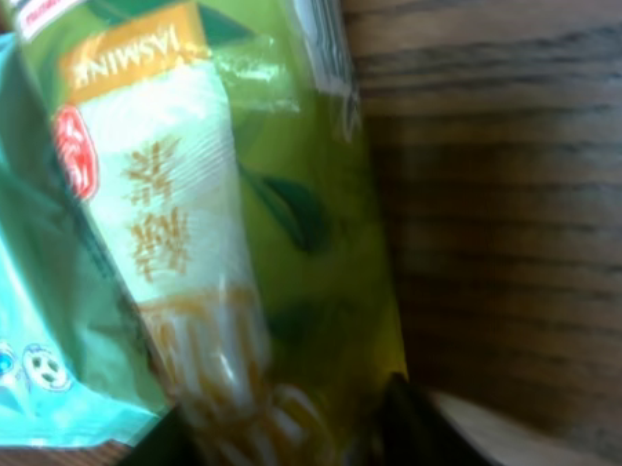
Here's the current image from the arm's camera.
depth of the spot at pixel (35,252)
In millimeters, please. Tell me briefly.
Its depth is about 104 mm.

Between the spot at pixel (44,425) and the spot at pixel (181,392), how far is it (millimeters)? Tell me briefly.
approx 79 mm

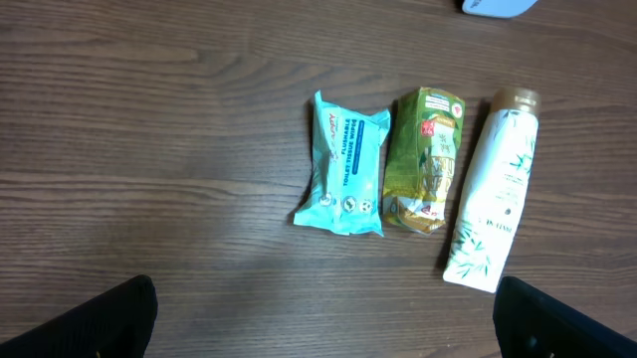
depth of the spot at pixel (418,59)
In millimeters, please. Tell me briefly.
Its depth is about 360 mm.

Between the spot at pixel (415,116) and the spot at pixel (365,30), how far is it (millimeters)? Tell me briefly.
approx 120 mm

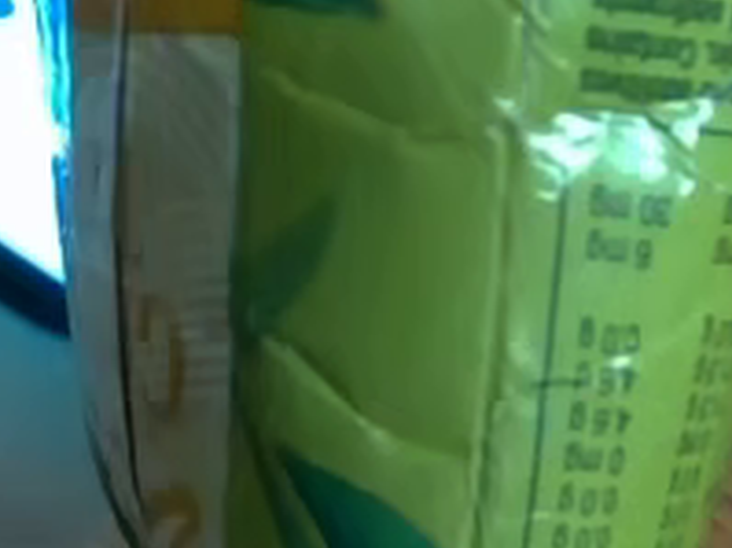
depth of the spot at pixel (310,417)
In millimeters, please. Tell me briefly.
Its depth is about 61 mm.

Between the spot at pixel (310,417) and the spot at pixel (134,119), how far is it (millimeters)? Tell me briefly.
approx 19 mm

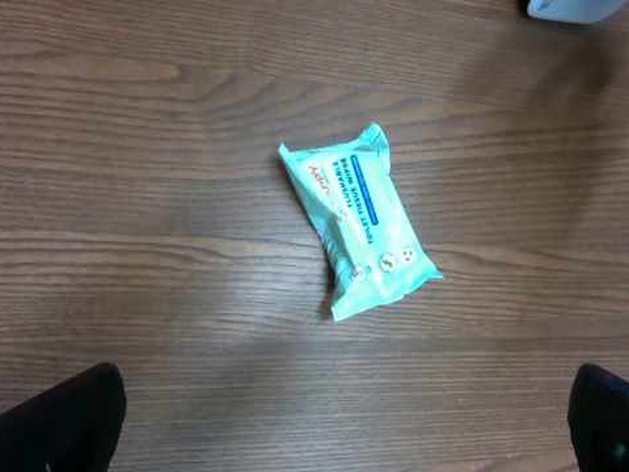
depth of the spot at pixel (261,133)
In millimeters, please. Tell me briefly.
Its depth is about 313 mm.

Between the spot at pixel (383,337) and the spot at pixel (151,262), how far is it (millimeters)? Tell me briefly.
approx 169 mm

